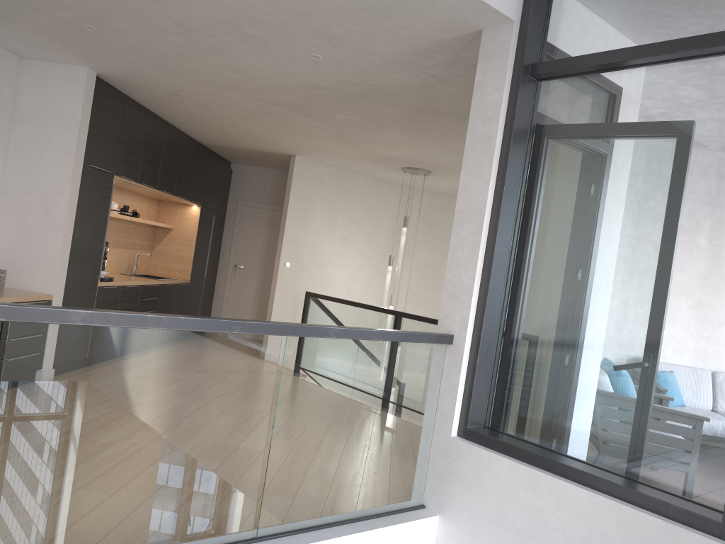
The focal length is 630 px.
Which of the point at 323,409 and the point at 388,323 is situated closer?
the point at 323,409

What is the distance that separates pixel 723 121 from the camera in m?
2.51

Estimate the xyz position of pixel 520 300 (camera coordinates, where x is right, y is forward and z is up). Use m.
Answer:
(0.79, 3.13, -0.14)

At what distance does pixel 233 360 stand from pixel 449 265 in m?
1.34

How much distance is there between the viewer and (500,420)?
314cm

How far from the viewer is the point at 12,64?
17.2 ft

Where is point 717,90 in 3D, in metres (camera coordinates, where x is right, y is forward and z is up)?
(1.44, 2.54, 0.73)

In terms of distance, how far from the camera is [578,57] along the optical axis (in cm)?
296

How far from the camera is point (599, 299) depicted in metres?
2.82

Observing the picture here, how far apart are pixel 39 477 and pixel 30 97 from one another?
4366 millimetres

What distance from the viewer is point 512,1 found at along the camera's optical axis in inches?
122

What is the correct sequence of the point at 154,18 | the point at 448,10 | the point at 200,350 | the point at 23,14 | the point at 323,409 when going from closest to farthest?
the point at 200,350
the point at 323,409
the point at 448,10
the point at 154,18
the point at 23,14

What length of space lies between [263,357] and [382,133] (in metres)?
4.07

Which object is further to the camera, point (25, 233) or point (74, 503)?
point (25, 233)

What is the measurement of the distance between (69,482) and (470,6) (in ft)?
8.73

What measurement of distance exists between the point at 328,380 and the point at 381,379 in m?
0.32

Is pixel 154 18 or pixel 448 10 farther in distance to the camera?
pixel 154 18

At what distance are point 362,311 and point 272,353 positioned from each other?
414 cm

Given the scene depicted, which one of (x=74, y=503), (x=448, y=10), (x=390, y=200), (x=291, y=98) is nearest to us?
(x=74, y=503)

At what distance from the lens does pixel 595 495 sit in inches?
101

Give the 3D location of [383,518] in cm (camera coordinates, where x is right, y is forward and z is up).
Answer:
(10, 300, -118)

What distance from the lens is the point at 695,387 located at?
2.48m

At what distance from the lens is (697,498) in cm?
243
